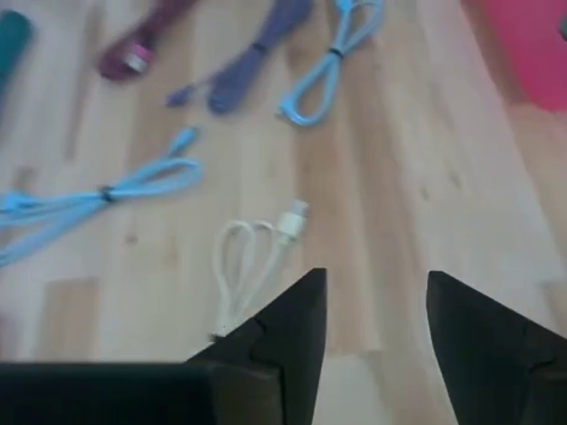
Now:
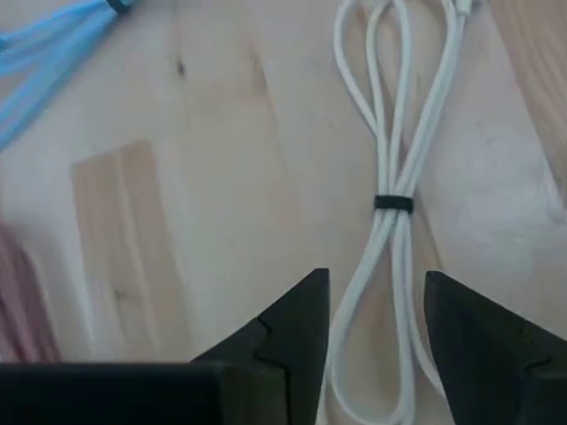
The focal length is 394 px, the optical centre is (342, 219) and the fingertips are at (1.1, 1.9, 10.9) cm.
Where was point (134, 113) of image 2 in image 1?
[96, 260]
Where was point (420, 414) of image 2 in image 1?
out of view
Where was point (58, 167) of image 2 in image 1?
[37, 284]
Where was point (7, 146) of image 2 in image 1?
[9, 265]
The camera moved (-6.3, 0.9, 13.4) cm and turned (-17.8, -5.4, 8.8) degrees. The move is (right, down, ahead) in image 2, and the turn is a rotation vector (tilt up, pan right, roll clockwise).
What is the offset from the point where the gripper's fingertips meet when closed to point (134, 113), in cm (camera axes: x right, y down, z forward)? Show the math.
Same point in image 1: (96, 260)
Lens distortion: small
Without the rotation = (96, 260) rotated by (17.8, 5.4, -8.8) degrees = (144, 171)
Parallax in y = 171 − 113 = 58 px
Pixels from centre = 171 − 219 = -48 px
Depth = (focal length × move down − pixels from centre × move ahead) ÷ parallax = (394 × 0.9 − (-48) × 13.4) ÷ 58 = (354.6 − (-643.2)) ÷ 58 = 997.8 ÷ 58 = 17.2 cm
Right of the camera = (x − centre x) × depth ÷ focal length = (134 − 342) × 17.2 ÷ 394 = -9.1 cm
Down from the camera = (y − centre y) × depth ÷ focal length = (113 − 219) × 17.2 ÷ 394 = -4.6 cm
From the fingertips = (right, down, depth) − fingertips = (-9.1, -4.6, 17.2) − (1.1, 1.9, 10.9) = (-10.2, -6.5, 6.3) cm
Between the fingers? no
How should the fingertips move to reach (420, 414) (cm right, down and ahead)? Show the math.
Same point in image 1: out of view, so can't triangulate
Estimated depth ≈ 12.8 cm
Right of the camera = (x − centre x) × depth ÷ focal length = (420 − 342) × 12.8 ÷ 394 = 2.5 cm
Down from the camera = (y − centre y) × depth ÷ focal length = (414 − 219) × 12.8 ÷ 394 = 6.3 cm
From the fingertips = (right, down, depth) − fingertips = (2.5, 6.3, 12.8) − (1.1, 1.9, 10.9) = (1.4, 4.4, 1.9) cm
Between the fingers? no
